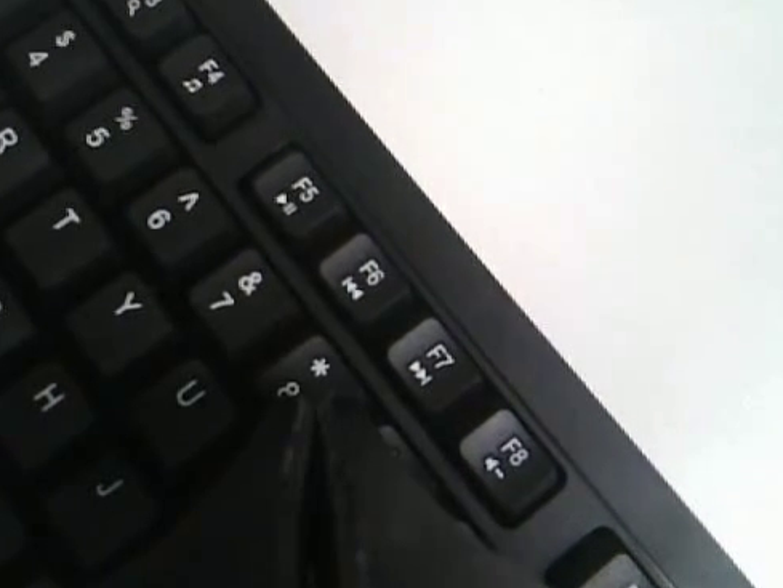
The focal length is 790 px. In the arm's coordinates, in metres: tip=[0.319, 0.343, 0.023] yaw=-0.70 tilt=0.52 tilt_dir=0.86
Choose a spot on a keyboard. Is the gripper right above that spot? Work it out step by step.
Keyboard: at (100, 225)
Going straight down, the gripper lands at: (311, 488)
Gap right in the image ≈ -0.037 m
Gap up in the image ≈ 0.044 m
Image right, in the arm's axes = (cos(yaw), sin(yaw)) = (cos(-0.70), sin(-0.70)) = (0.765, -0.644)
Image up, in the arm's axes = (-sin(yaw), cos(yaw)) = (0.644, 0.765)
Move = gap right * image right + gap up * image up = -0.037 * (0.765, -0.644) + 0.044 * (0.644, 0.765) = (0.000, 0.057) m
New position = tip + move = (0.319, 0.343) + (0.000, 0.057) = (0.319, 0.400) m
Distance to move = sqrt(0.000^2 + 0.057^2) = 0.057 m
Lined up (within 0.02 m)? 0.057 >= 0.02, so no
